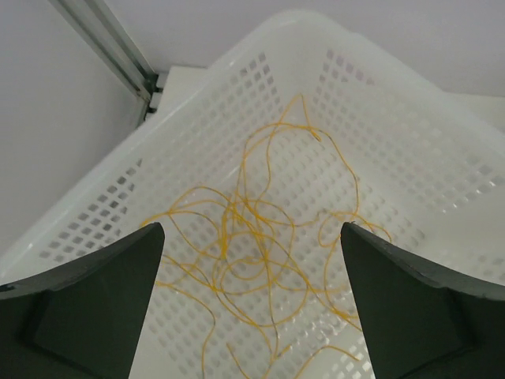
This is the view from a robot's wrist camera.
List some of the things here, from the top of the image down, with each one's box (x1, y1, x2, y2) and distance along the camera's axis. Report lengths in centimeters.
white plastic basket: [0, 11, 505, 379]; 25.2 cm
orange string: [141, 95, 391, 377]; 30.3 cm

